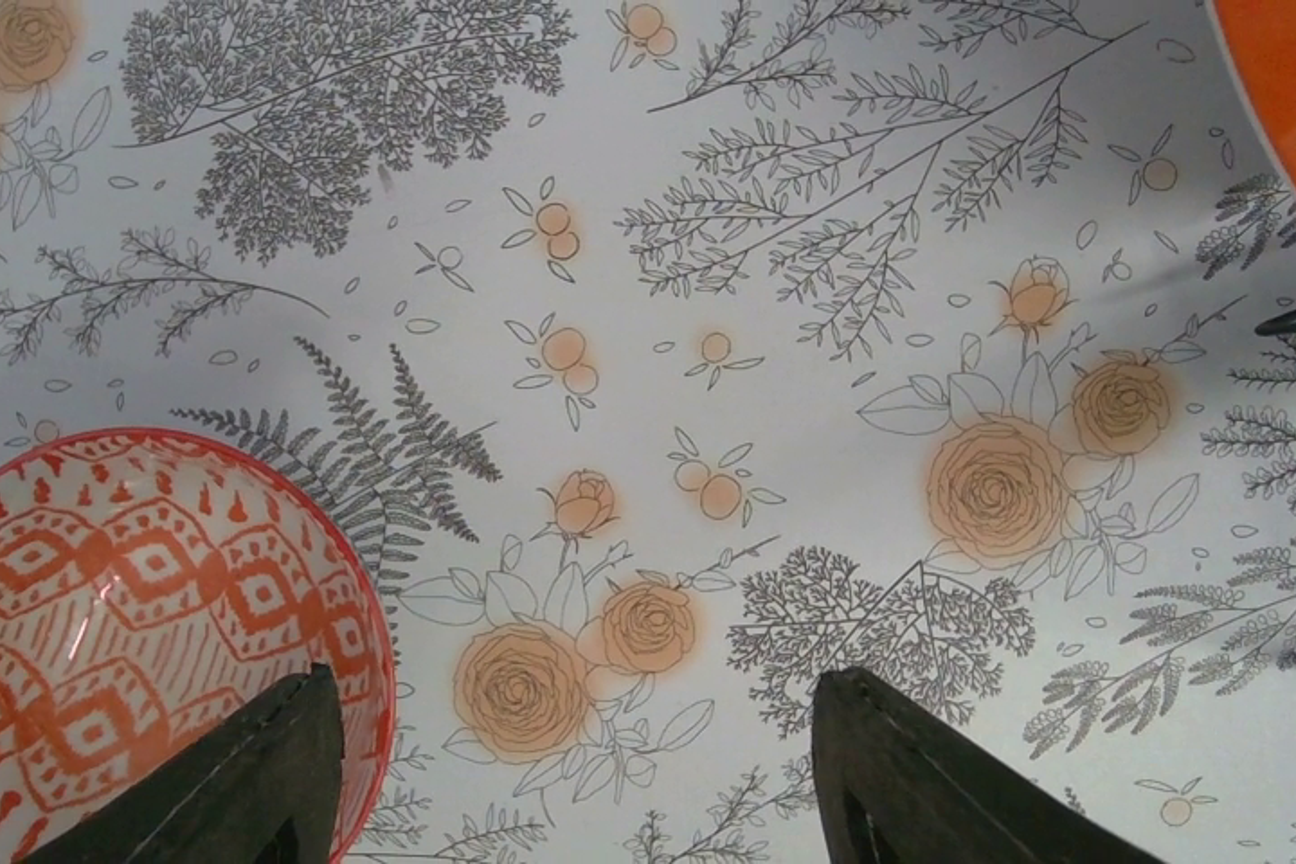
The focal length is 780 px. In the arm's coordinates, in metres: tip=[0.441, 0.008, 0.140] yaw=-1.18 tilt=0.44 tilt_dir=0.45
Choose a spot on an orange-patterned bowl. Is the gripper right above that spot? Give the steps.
Orange-patterned bowl: pixel (134, 580)
Where the gripper would land: (588, 549)
Gap right in the image ≈ -0.127 m
Gap up in the image ≈ -0.005 m
Image right, in the arm's axes = (cos(yaw), sin(yaw)) = (cos(-1.18), sin(-1.18)) = (0.381, -0.925)
Image up, in the arm's axes = (-sin(yaw), cos(yaw)) = (0.925, 0.381)
Move = gap right * image right + gap up * image up = -0.127 * (0.381, -0.925) + (-0.005) * (0.925, 0.381) = (-0.053, 0.116) m
Goal = tip + move = (0.441, 0.008) + (-0.053, 0.116) = (0.388, 0.124) m
Length of the move = sqrt((-0.053)^2 + 0.116^2) = 0.128 m
Lined up (within 0.02 m)? 0.128 >= 0.02, so no
